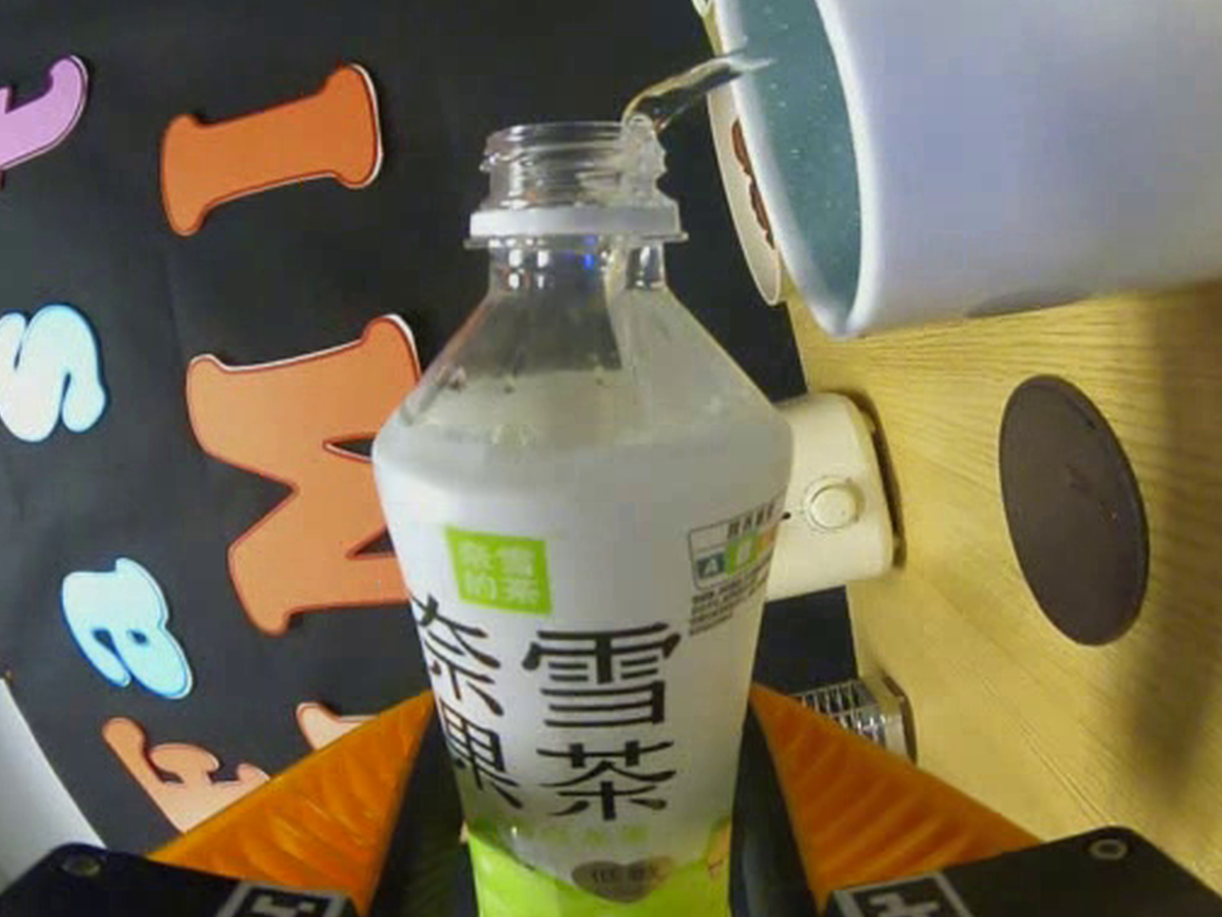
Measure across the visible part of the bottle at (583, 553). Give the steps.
Actual size ≈ 5.0 cm
Endpoints: (406, 582), (780, 523)
Apparent size = √((780 - 406)² + (582 - 523)²) = 379 px
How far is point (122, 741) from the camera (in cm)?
86.9
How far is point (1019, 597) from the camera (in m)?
0.256
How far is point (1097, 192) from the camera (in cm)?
7.9
